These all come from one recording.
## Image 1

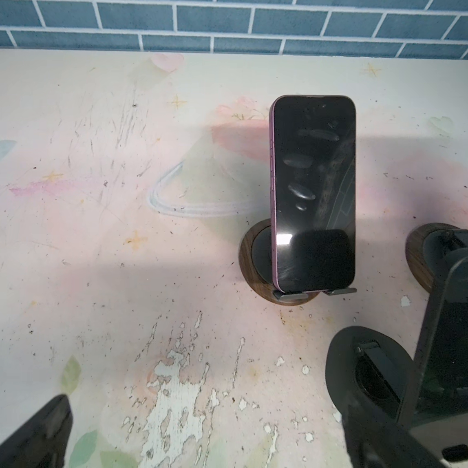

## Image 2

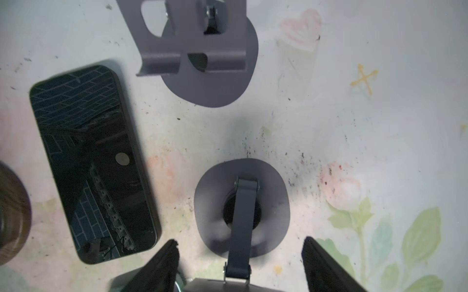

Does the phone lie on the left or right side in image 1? right
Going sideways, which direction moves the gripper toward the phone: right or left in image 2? left
